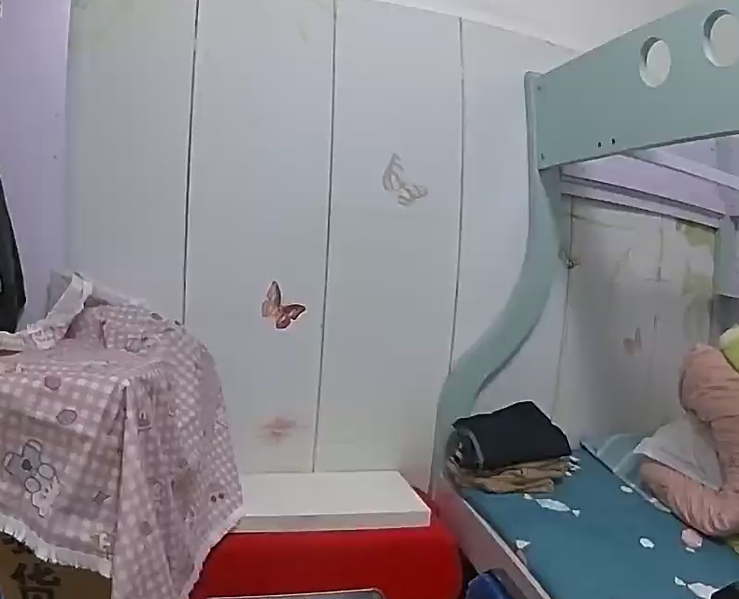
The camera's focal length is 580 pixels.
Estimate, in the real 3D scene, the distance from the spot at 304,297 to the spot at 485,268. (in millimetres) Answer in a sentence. The spot at 304,297 and the spot at 485,268 are 574 mm apart.
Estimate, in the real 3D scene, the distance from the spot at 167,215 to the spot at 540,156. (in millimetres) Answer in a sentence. The spot at 167,215 and the spot at 540,156 are 1151 mm apart.
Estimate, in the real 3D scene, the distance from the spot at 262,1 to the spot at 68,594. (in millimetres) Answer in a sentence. The spot at 262,1 and the spot at 68,594 are 1658 mm apart.
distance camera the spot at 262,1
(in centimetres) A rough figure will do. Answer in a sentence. From where the picture was taken, the spot at 262,1 is about 159 cm away.
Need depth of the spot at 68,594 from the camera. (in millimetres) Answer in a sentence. In camera coordinates, the spot at 68,594 has a depth of 847 mm.
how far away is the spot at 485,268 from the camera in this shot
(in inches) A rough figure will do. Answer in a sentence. Looking through the camera, the spot at 485,268 is about 71 in away.
